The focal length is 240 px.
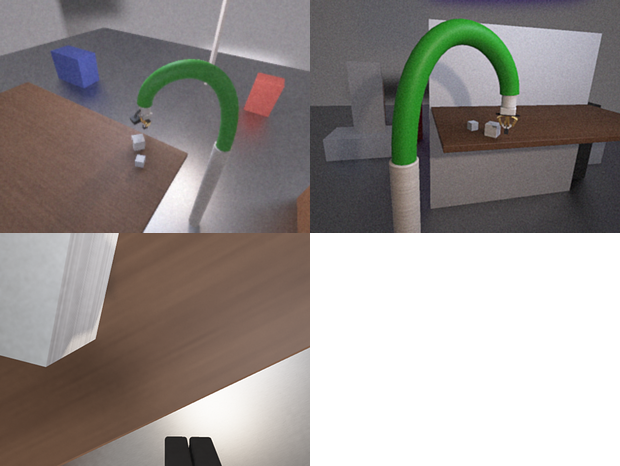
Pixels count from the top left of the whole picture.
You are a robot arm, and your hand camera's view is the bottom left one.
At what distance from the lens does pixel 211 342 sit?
4.84 inches

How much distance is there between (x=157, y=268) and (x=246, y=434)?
3.704 ft

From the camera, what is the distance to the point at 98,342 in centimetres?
12.3

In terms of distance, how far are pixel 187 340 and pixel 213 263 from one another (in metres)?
0.039

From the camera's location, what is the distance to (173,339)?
0.123 meters

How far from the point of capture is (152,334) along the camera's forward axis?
0.122 metres

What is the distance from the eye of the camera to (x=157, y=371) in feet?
0.413

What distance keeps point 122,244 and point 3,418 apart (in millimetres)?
113

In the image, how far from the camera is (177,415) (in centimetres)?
106.8

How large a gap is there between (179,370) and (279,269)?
2.72 inches

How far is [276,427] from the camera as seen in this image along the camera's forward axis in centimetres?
107.3

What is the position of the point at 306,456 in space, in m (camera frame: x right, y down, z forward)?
(0.695, 0.491, 1.098)

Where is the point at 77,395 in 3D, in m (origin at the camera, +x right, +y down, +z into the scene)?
(-0.042, 0.025, 0.129)

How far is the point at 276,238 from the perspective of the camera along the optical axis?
0.113m
